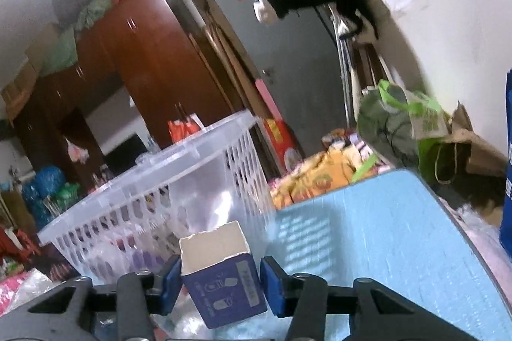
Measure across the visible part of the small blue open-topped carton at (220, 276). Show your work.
True size ≈ 3.2 cm
Edge pixels: (186, 287), (255, 265)
Size in the image = sqrt((255 - 186)^2 + (287 - 265)^2) = 72 px
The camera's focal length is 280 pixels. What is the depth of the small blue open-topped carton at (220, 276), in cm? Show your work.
Depth = focal length * true size / size in the image = 280 * 3.2 / 72 = 12.4 cm
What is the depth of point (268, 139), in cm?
249.3
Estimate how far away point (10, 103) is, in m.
2.952
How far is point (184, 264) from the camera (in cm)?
12.7
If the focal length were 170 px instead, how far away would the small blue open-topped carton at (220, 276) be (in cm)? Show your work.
Depth = focal length * true size / size in the image = 170 * 3.2 / 72 = 7.6 cm
